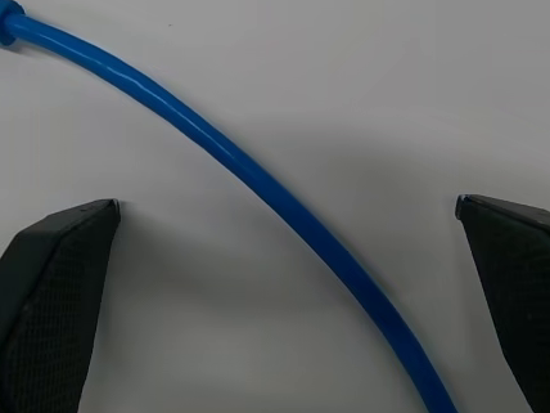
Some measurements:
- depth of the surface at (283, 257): 103 mm
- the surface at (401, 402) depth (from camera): 101 mm
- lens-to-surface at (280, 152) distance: 106 mm
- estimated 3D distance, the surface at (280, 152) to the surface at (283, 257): 22 mm
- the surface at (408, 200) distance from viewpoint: 108 mm
